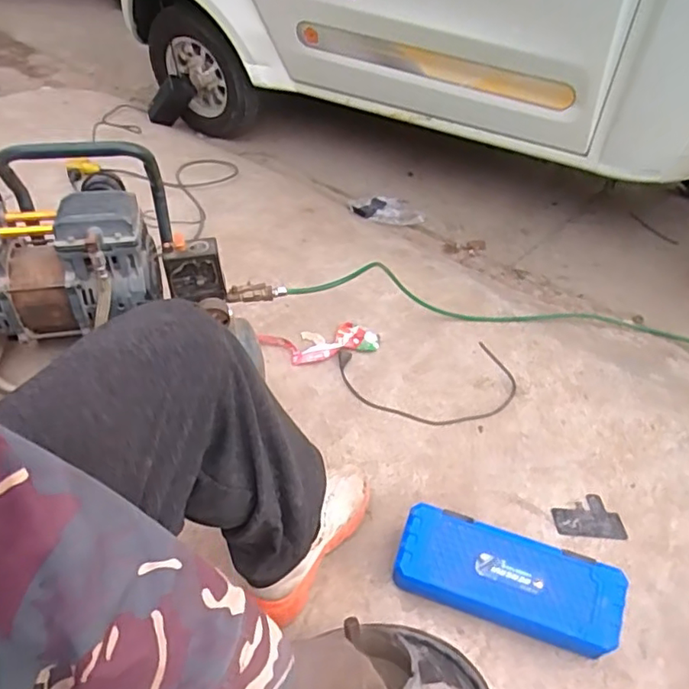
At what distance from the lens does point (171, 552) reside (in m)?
0.39

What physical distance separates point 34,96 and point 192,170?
2.868 ft

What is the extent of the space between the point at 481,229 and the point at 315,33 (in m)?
0.70

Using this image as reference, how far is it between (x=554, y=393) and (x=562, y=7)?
800mm

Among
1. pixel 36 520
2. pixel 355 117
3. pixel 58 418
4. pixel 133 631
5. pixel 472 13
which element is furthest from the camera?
pixel 355 117

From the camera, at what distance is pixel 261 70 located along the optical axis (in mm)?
1674

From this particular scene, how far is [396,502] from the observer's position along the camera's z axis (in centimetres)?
94.8

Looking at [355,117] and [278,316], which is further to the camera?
[355,117]

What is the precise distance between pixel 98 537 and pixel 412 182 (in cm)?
162.9

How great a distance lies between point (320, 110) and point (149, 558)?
63.87 inches

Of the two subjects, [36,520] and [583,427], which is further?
[583,427]

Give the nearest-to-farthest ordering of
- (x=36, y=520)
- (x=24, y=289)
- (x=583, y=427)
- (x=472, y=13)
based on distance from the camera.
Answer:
(x=36, y=520) < (x=24, y=289) < (x=583, y=427) < (x=472, y=13)

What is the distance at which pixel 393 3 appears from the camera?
1.34 m

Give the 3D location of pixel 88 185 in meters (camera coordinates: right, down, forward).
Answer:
(-0.349, -0.217, 0.770)

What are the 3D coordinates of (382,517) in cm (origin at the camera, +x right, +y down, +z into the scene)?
(6.2, 28.3, 92.5)

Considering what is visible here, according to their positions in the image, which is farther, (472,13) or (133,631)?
(472,13)

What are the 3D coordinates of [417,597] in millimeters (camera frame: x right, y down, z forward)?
(105, 366, 817)

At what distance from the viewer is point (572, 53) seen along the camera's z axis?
1.23m

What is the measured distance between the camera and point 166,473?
1.466 ft

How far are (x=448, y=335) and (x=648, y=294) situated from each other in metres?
0.60

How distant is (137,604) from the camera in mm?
368

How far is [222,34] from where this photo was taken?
1659mm

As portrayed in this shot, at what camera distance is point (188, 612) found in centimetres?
39.1
